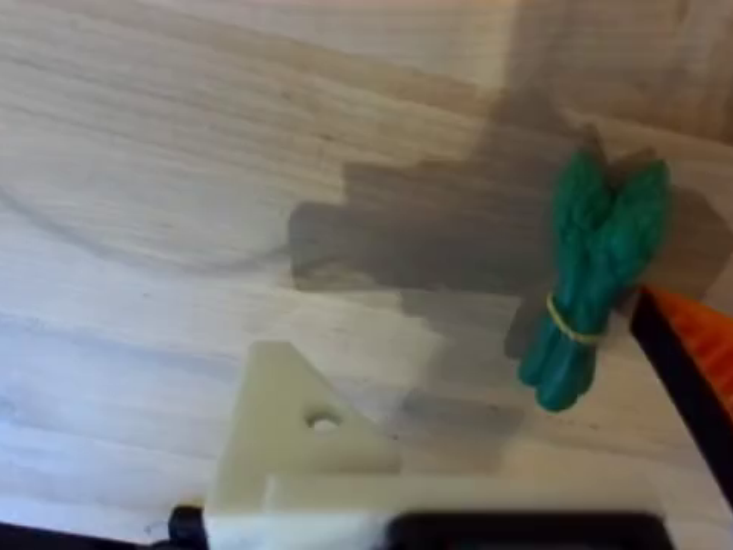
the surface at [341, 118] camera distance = 164 millimetres.
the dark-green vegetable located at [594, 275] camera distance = 181 millimetres.
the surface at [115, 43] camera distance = 157 millimetres.
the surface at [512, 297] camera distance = 203 millimetres.
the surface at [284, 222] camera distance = 191 millimetres.
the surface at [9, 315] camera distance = 237 millimetres.
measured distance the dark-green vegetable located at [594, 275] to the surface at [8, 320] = 235 millimetres.
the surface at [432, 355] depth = 228 millimetres.
